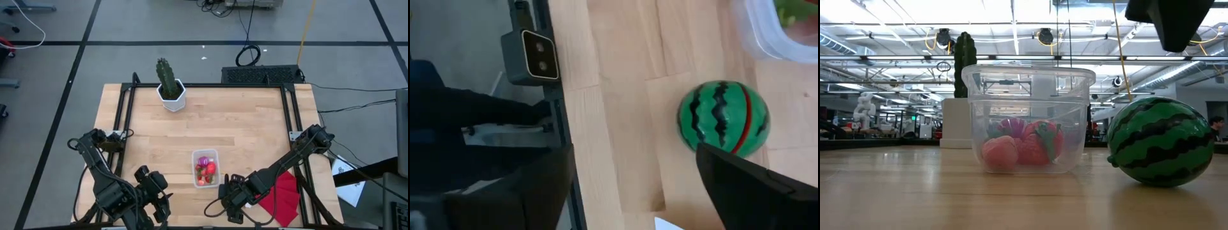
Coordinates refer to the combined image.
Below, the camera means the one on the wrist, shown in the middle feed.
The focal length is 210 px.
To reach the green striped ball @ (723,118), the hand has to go right.
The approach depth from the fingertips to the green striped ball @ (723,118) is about 2.6 cm.
